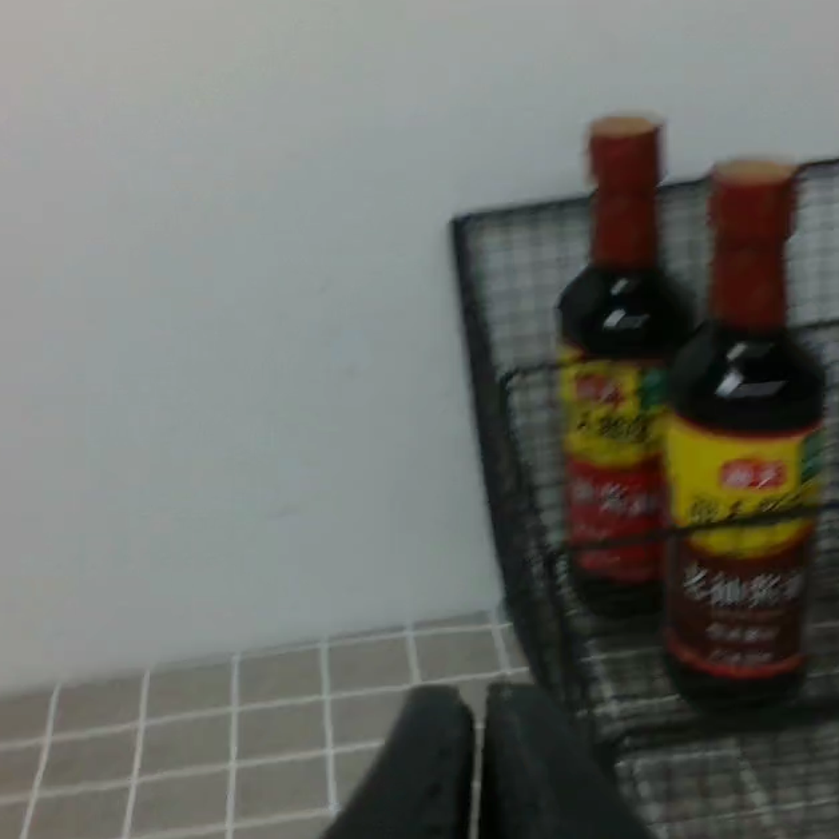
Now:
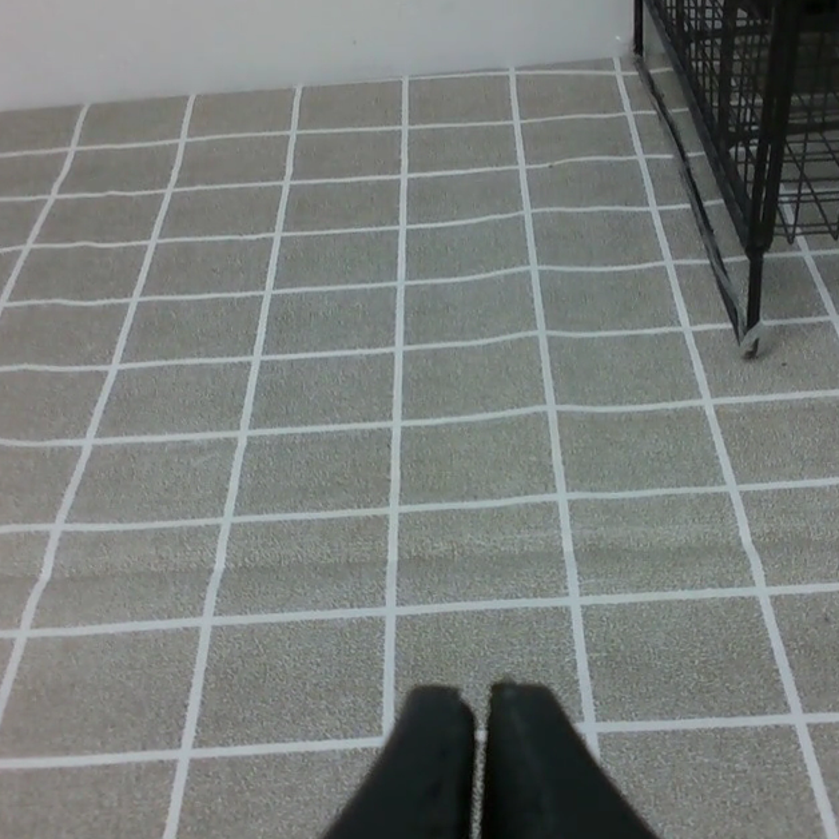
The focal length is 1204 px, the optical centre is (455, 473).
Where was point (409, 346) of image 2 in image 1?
out of view
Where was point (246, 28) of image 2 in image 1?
[192, 617]
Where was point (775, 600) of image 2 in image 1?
out of view
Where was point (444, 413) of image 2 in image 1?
out of view
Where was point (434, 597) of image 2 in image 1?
out of view
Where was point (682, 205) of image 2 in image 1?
hidden
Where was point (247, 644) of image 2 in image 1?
out of view
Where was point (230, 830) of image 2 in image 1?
out of view
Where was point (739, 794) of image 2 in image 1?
out of view
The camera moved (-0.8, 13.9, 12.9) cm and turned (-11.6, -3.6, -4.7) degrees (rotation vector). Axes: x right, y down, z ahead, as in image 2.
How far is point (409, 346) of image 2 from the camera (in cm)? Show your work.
Match in image 1: out of view, so can't triangulate
Estimated depth ≈ 42.5 cm
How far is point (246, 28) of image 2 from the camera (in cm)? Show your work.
Match in image 1: (192, 617)
Lens distortion: small
Corrected for the turn = (192, 617) rotated by (11.6, 3.6, 4.7) degrees = (270, 354)
Parallax in y = 354 - 28 = 326 px
Pixels from centre = 354 - 473 = -119 px
Depth = (focal length × move down - pixels from centre × move ahead) / parallax = (1204 × 13.9 - (-119) × 12.9) / 326 = (16735.6 - (-1535.1)) / 326 = 18270.7 / 326 = 56.0 cm
